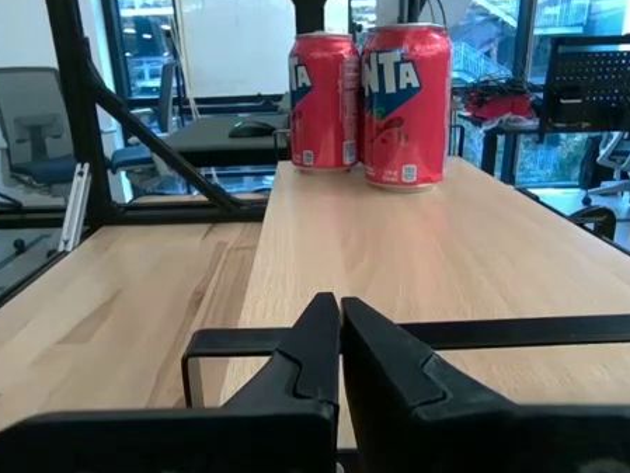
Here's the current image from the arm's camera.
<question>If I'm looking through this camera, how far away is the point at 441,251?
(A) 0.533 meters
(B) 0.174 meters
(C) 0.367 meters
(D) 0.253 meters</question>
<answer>(D) 0.253 meters</answer>
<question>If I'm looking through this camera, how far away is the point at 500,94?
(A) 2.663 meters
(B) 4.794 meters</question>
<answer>(A) 2.663 meters</answer>
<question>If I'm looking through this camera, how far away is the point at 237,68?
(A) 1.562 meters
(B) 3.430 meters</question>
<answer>(B) 3.430 meters</answer>
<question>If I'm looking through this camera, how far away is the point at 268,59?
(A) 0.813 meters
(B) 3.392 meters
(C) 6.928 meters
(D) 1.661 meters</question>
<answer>(B) 3.392 meters</answer>
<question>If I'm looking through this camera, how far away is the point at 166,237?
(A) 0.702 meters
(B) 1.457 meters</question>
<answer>(A) 0.702 meters</answer>
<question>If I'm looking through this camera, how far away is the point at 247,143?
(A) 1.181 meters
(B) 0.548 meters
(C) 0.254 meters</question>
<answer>(A) 1.181 meters</answer>
